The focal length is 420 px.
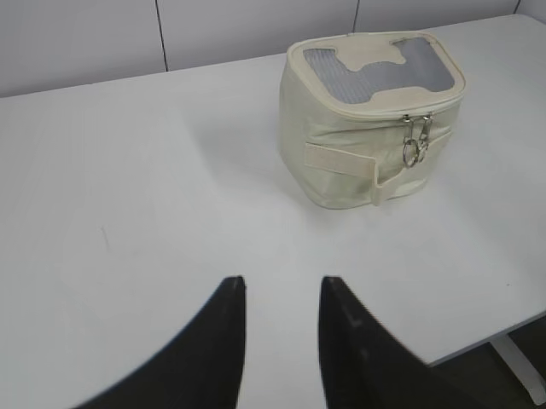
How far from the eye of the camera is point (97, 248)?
433mm

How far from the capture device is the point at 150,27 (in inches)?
25.85

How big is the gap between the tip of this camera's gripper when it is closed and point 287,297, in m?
0.293

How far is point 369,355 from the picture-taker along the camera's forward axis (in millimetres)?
78

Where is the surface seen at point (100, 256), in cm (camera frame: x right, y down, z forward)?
(-17.8, 6.4, 42.7)

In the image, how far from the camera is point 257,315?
389mm

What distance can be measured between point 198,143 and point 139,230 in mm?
157

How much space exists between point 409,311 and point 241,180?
9.47 inches

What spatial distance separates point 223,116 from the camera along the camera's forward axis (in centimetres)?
60.5

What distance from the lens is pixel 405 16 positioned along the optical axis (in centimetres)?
84.9

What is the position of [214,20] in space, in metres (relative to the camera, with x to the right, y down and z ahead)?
(-0.100, -0.284, 0.692)

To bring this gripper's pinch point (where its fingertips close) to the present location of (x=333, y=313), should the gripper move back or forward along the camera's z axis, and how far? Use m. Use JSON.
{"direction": "back", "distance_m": 0.024}

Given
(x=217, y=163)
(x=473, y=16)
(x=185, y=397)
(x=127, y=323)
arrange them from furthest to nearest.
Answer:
(x=473, y=16), (x=217, y=163), (x=127, y=323), (x=185, y=397)

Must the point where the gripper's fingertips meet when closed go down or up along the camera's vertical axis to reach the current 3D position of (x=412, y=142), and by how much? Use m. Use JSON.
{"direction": "up", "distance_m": 0.082}

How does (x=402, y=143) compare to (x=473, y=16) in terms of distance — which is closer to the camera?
(x=402, y=143)

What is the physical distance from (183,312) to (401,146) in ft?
0.869

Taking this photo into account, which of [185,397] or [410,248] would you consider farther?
[410,248]

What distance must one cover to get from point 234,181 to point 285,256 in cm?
12.6

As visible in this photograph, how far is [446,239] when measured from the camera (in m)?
0.464

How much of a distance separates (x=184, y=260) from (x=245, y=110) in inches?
10.77

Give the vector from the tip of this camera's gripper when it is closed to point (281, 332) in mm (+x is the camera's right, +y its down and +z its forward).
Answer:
(3, 94, 259)

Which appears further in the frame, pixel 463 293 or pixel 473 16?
pixel 473 16

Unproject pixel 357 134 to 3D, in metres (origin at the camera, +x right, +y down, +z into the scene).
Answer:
(0.078, -0.056, 0.398)

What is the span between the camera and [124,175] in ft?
1.675

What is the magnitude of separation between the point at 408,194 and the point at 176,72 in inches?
16.41

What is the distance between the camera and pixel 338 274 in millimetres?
425

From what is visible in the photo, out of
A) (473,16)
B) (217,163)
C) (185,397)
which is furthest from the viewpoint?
(473,16)
